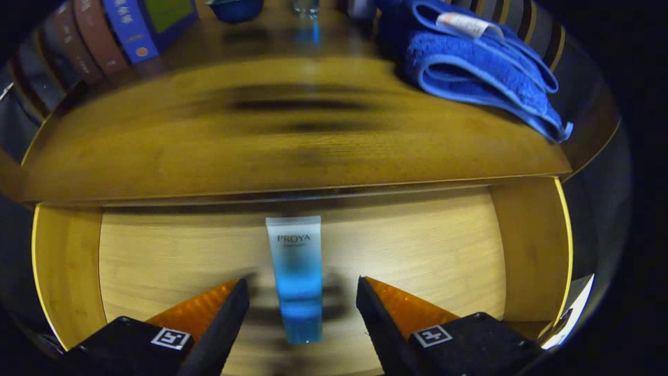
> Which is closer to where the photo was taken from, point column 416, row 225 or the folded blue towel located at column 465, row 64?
The folded blue towel located at column 465, row 64
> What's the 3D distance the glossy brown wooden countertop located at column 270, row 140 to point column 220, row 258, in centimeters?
10.4 cm
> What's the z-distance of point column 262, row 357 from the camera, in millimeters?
114 mm
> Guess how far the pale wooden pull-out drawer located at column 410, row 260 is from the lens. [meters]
0.160 m
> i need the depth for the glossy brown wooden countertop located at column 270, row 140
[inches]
4.4 in
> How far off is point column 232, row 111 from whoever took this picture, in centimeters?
12.0 cm
